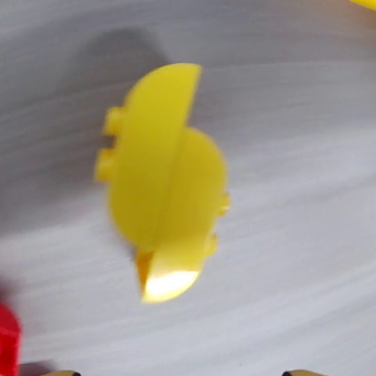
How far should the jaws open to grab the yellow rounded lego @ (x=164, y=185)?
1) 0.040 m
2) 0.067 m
1
